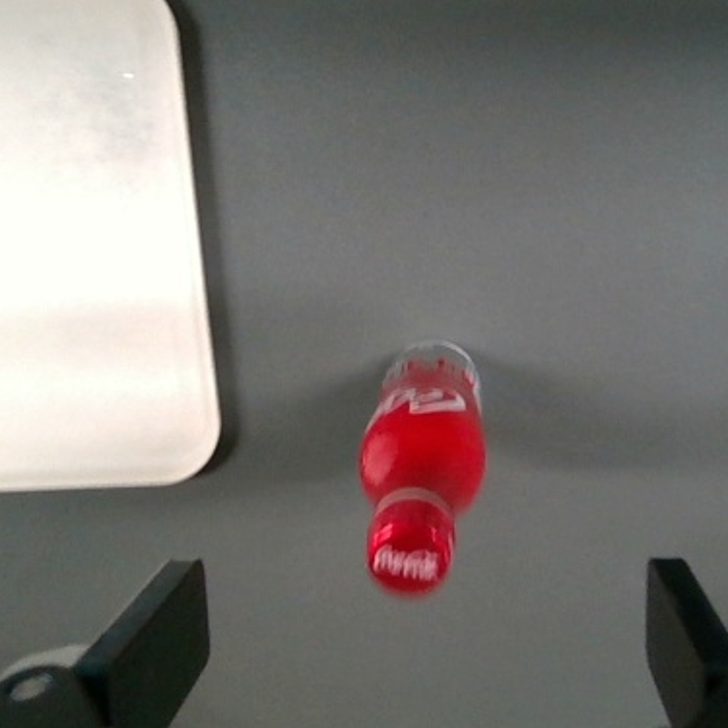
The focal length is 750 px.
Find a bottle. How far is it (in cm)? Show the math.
Position in the image: (424, 447)
Endpoints: (362, 467), (484, 467)
Apparent size = 484 - 362 = 122 px
True size ≈ 4.8 cm
Distance = focal length × true size / apparent size = 750 × 4.8 / 122 = 29.5 cm
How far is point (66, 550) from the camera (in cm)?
42.6
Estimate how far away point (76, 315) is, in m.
0.398
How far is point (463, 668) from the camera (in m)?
0.447
